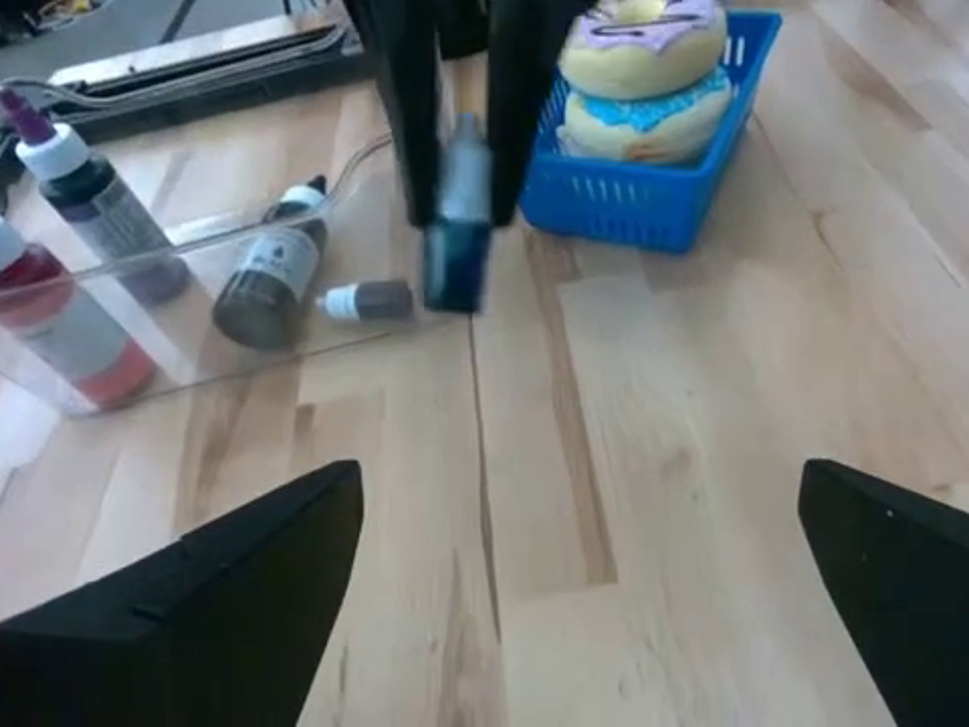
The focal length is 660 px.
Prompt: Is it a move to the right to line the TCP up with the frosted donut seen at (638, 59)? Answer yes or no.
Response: yes

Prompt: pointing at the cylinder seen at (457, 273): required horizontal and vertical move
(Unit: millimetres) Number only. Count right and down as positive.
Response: -27, -23

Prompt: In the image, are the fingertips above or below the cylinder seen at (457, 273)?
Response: below

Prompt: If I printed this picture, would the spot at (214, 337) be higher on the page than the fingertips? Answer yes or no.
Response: yes

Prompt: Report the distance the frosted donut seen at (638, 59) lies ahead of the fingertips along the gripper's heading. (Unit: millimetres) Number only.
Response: 222

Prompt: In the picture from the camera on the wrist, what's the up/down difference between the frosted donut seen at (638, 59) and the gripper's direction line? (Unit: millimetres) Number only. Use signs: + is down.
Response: -86

